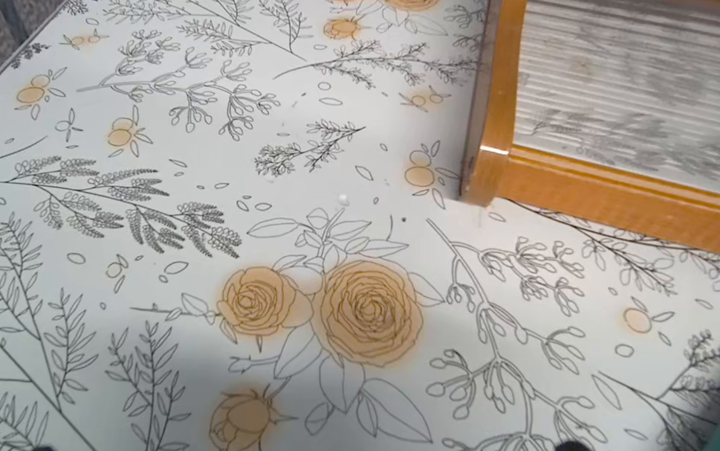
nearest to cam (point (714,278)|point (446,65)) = point (714,278)
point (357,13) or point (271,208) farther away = point (357,13)
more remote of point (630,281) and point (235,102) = point (235,102)
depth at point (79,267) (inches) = 7.3
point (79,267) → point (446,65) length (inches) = 7.9
